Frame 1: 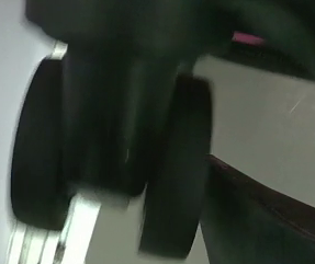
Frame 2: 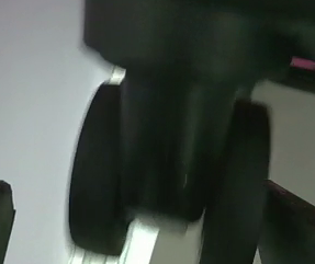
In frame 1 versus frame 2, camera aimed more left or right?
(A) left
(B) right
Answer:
(B)
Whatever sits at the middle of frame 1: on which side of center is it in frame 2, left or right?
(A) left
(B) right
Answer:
(B)
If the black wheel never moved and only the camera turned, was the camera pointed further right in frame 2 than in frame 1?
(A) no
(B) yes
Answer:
(A)
